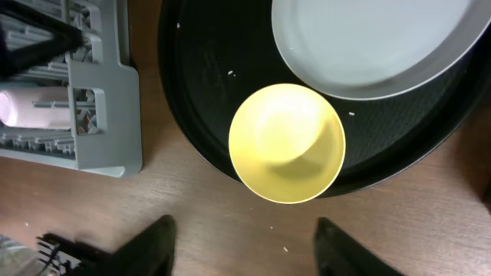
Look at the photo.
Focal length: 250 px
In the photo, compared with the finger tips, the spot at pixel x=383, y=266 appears lower.
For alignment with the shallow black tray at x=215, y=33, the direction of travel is left.
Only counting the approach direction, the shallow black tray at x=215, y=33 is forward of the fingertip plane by 10.9 inches.
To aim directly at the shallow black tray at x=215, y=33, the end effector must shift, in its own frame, up.
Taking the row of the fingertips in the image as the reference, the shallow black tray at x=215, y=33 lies above it.
